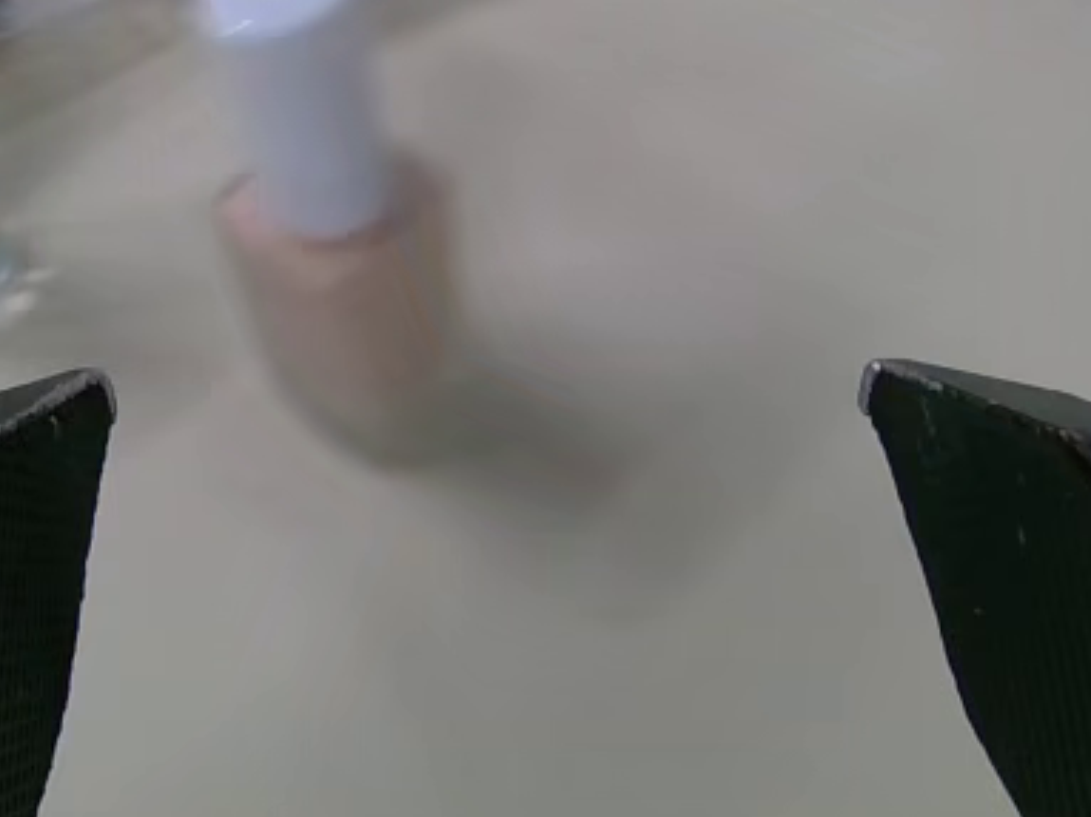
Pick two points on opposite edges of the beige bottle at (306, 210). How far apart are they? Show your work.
Real size ~ 3.6 cm
Opposite edges: (223, 240), (425, 170)
Apparent size = sqrt((425 - 223)**2 + (240 - 170)**2) = 214 px
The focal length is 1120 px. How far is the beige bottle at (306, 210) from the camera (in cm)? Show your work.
Distance from the camera = focal length * real size / apparent size = 1120 * 3.6 / 214 = 18.8 cm
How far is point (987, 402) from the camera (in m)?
0.082
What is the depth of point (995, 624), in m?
0.081
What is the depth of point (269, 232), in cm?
18.5
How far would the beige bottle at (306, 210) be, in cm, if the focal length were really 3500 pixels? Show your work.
Distance from the camera = focal length * real size / apparent size = 3500 * 3.6 / 214 = 58.9 cm
